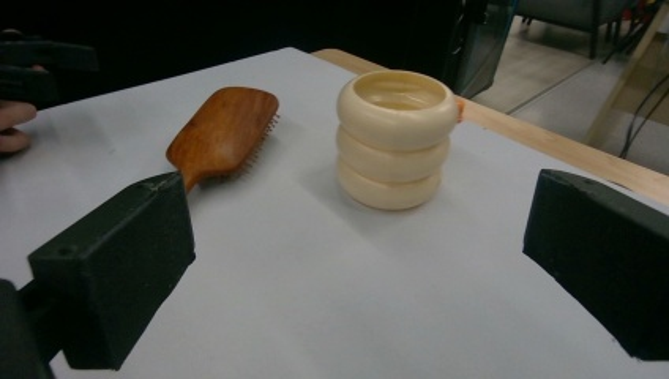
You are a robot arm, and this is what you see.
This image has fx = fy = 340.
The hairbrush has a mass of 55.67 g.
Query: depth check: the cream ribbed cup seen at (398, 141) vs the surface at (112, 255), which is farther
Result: the cream ribbed cup seen at (398, 141)
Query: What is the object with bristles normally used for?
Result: It is normally used for brushing and detangling hair.
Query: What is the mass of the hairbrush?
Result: The hairbrush has a mass of 55.67 g.
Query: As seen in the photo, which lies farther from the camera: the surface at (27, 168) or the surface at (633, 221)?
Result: the surface at (27, 168)
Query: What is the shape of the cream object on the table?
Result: Three stacked rounded rings
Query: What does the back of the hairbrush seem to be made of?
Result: Brown wood
